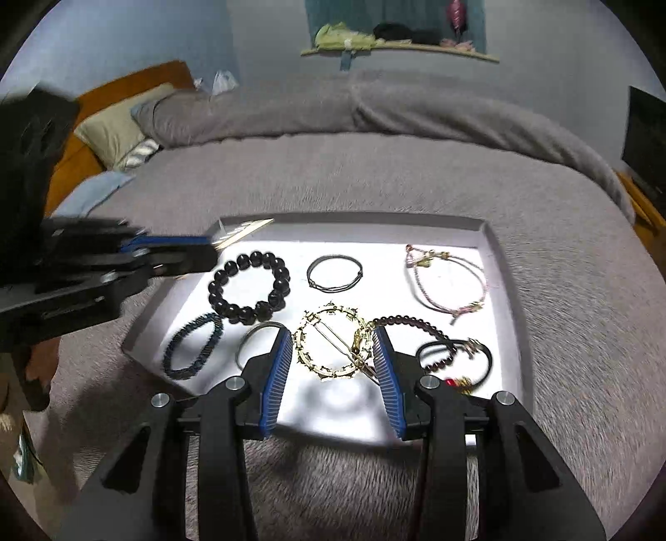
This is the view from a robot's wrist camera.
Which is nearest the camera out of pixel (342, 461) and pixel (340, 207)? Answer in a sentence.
I'd say pixel (342, 461).

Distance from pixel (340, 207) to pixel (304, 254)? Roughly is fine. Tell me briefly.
Just about 0.10 meters.

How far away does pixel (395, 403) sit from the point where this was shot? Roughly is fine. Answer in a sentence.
I'd estimate 0.07 meters.

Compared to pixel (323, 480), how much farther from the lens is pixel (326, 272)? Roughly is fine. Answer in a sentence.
It's 0.12 meters deeper.

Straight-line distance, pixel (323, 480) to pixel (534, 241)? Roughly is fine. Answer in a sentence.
That's roughly 0.31 meters.

